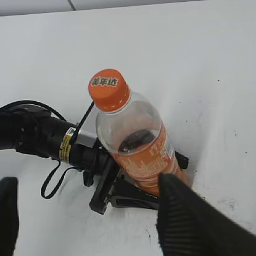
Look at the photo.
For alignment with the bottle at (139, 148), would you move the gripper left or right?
Right.
